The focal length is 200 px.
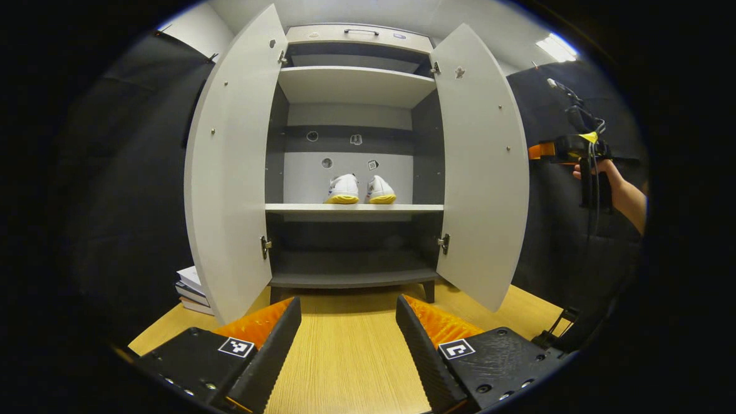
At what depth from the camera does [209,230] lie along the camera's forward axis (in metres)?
0.245

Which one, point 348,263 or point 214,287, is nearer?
point 214,287

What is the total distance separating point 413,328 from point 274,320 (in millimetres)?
91

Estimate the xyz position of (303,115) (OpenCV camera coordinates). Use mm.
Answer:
(-271, -450, 747)

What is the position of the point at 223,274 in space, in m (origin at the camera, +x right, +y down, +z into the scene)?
(-0.256, 0.136, 0.268)

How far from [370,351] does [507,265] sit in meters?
0.391

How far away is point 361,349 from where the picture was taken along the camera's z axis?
38.1 centimetres

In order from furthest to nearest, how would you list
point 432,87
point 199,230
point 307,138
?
point 307,138 > point 432,87 > point 199,230

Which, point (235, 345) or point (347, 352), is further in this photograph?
point (347, 352)

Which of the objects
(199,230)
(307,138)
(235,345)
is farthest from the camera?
(307,138)

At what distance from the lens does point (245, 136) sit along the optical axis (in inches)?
14.52

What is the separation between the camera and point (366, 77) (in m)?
0.550

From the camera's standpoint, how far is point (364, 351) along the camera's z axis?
1.221 ft

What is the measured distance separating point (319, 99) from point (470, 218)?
0.748 m

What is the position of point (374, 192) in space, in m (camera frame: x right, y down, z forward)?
(0.018, -0.046, 0.564)

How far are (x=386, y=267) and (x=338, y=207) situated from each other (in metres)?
0.289

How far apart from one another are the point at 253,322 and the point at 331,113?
34.37 inches

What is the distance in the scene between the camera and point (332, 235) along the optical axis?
78.1cm

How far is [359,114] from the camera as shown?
79.1cm

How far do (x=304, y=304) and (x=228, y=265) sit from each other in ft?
1.229

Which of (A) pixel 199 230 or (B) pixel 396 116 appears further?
(B) pixel 396 116

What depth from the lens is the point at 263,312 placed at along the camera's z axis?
10.7 cm

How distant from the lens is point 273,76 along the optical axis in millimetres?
454
